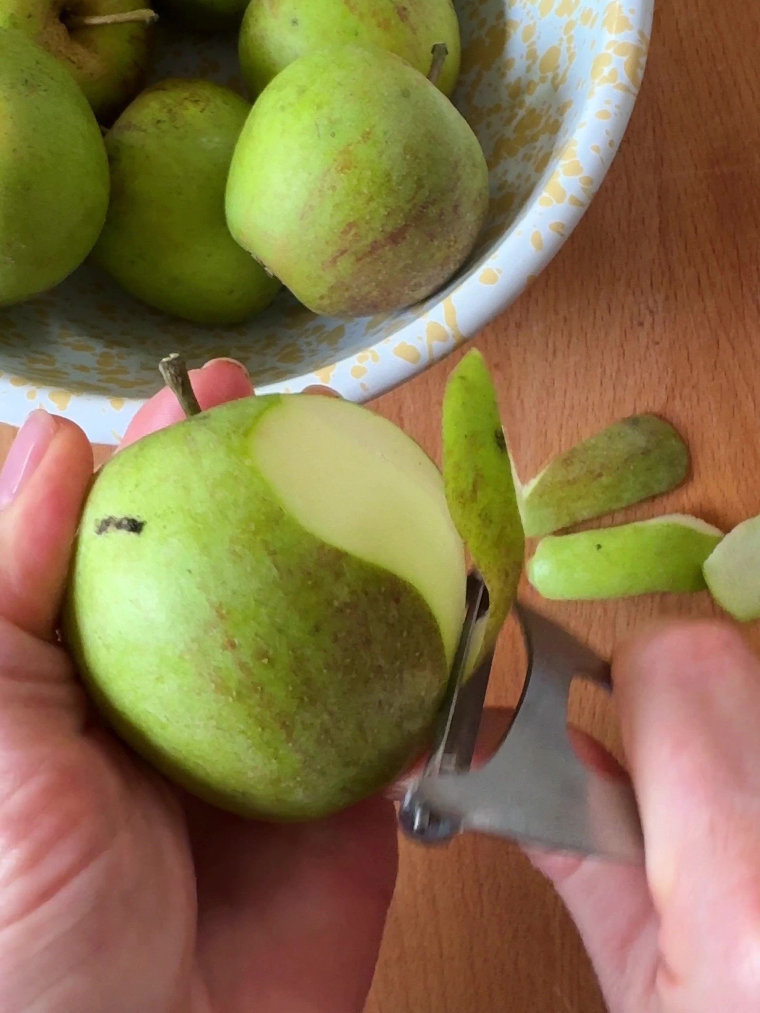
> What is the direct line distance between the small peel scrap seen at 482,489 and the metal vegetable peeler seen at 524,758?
0.060 meters.
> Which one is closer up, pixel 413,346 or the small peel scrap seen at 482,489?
The small peel scrap seen at 482,489.
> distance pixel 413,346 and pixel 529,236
0.038 meters.
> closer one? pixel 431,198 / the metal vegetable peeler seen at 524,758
The metal vegetable peeler seen at 524,758.
